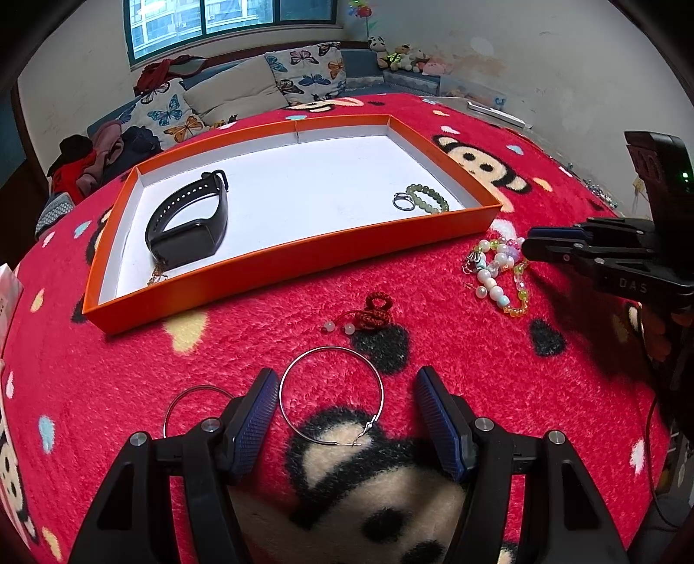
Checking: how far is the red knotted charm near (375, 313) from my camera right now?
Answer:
14.0 cm.
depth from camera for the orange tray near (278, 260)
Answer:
13.8 cm.
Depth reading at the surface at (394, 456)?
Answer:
10.6 cm.
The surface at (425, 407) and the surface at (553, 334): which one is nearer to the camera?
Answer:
The surface at (425, 407).
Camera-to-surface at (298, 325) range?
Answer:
14.1 cm.
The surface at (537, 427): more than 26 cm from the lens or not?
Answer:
No.
